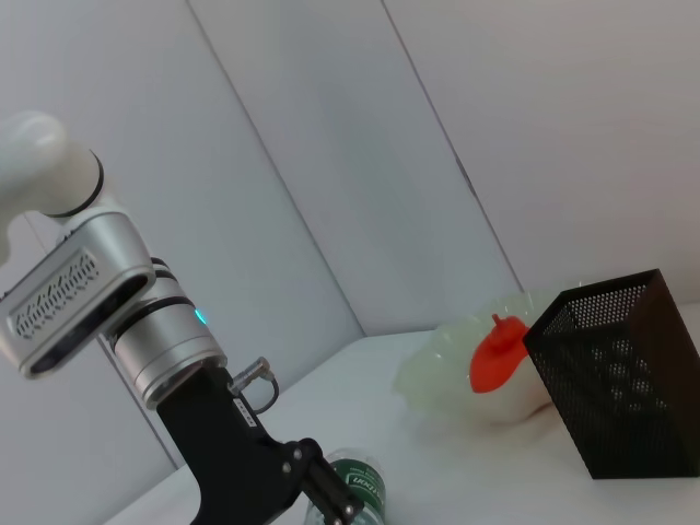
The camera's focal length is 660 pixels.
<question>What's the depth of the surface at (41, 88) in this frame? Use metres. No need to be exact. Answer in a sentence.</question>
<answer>The estimated depth of the surface at (41, 88) from the camera is 0.89 m.</answer>
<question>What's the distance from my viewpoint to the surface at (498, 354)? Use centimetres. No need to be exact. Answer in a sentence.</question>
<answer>From the lens, the surface at (498, 354) is about 58 cm away.</answer>
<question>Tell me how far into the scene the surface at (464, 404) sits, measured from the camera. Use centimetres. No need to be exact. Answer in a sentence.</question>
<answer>The surface at (464, 404) has a depth from the camera of 55 cm.</answer>
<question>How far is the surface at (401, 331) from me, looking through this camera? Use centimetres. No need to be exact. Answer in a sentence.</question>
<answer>From the lens, the surface at (401, 331) is about 103 cm away.</answer>
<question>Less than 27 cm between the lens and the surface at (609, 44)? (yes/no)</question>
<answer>no</answer>
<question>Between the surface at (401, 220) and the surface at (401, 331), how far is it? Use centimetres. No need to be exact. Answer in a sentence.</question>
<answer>The segment joining the surface at (401, 331) and the surface at (401, 220) has a length of 22 cm.</answer>
